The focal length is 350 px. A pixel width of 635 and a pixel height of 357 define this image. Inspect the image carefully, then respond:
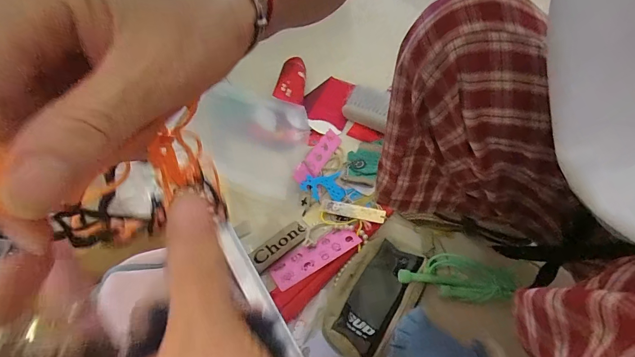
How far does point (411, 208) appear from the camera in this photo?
1.803 feet

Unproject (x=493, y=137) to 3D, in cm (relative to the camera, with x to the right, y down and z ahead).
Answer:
(16.6, -3.9, 32.4)

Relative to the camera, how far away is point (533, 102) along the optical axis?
0.305 meters

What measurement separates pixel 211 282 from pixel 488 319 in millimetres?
535

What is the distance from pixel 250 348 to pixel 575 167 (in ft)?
0.667

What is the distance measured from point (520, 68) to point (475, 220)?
1.109 feet

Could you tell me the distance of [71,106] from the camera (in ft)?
0.340

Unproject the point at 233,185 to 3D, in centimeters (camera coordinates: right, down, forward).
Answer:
(-14.4, 1.2, 60.6)

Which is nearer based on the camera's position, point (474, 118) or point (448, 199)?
point (474, 118)

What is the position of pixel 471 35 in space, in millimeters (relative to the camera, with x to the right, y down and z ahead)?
(126, -117, 282)

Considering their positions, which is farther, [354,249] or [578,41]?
[354,249]

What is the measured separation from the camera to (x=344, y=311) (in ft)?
1.774

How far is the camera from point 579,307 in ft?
0.649

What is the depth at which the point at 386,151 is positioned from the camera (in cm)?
48.1

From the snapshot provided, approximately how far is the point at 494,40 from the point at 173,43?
0.262 metres

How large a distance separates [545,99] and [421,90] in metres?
0.108

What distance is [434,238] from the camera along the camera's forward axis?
24.19 inches

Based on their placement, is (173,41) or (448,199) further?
(448,199)

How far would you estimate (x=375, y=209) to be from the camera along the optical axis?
2.124 feet

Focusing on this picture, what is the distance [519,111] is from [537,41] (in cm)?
5.9

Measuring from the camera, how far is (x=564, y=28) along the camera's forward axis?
0.208m

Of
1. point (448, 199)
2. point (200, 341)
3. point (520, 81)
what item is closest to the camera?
point (200, 341)

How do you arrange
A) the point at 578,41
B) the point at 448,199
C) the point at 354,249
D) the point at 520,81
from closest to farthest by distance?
1. the point at 578,41
2. the point at 520,81
3. the point at 448,199
4. the point at 354,249
